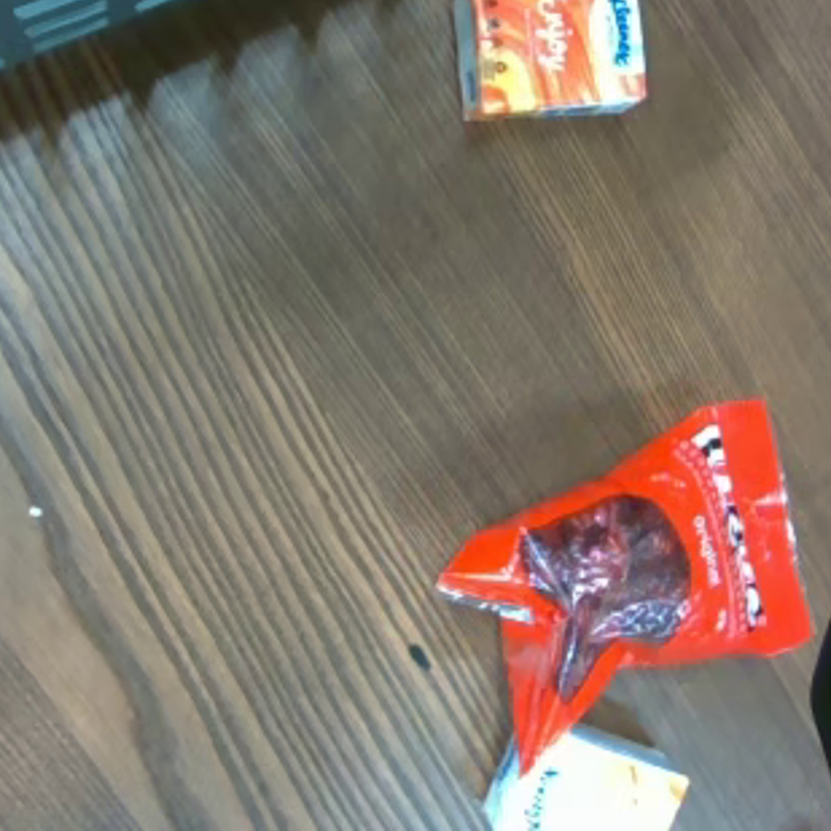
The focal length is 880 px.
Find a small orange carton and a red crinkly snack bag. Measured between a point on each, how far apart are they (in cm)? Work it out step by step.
Small orange carton: pixel (549, 33), depth ≈ 35.0 cm
Red crinkly snack bag: pixel (638, 574), depth ≈ 34.3 cm
Gap across the image ≈ 21.8 cm
Depth gap = 35.0 − 34.3 = 0.7 cm
Straight-line distance = √(gap across the image² + depth gap²) = √(21.8² + 0.7²) = 21.8 cm
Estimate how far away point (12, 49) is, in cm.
28.3
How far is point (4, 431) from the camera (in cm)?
33.4
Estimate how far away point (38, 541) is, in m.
0.34
